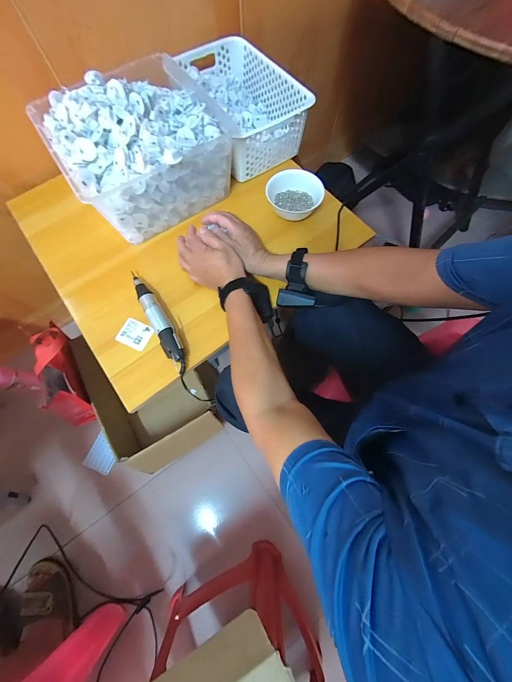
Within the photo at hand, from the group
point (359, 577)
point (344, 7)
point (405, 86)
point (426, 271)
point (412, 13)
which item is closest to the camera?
point (359, 577)

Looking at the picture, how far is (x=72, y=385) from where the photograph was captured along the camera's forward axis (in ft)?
2.204

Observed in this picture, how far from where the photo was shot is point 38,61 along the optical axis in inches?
18.98

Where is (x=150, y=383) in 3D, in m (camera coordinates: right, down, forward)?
(-0.186, 0.075, 0.454)

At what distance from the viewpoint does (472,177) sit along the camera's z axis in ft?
3.406

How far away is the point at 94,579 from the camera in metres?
0.740

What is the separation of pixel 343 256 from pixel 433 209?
0.991m

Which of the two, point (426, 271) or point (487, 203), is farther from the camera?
point (487, 203)

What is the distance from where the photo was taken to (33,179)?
608 mm

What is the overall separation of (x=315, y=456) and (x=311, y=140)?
1252mm

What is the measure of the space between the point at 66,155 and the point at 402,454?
665mm

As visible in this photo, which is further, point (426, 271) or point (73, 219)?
point (73, 219)

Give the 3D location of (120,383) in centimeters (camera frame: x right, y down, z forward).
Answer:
(-23.7, 7.5, 45.2)

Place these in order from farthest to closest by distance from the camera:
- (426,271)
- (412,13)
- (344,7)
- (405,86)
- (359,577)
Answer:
(405,86), (344,7), (412,13), (426,271), (359,577)

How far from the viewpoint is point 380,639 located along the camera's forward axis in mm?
124

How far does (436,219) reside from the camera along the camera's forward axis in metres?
1.088

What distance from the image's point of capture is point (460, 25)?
40.0 cm

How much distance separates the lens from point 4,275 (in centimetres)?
71.7

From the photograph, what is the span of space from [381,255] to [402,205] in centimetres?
95.5

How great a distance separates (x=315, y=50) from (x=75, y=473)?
152.0 cm

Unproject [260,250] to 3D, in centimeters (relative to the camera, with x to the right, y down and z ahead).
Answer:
(0.8, -16.4, 46.7)

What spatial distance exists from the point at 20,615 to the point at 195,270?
3.320 ft

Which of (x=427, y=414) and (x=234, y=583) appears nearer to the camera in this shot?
(x=427, y=414)
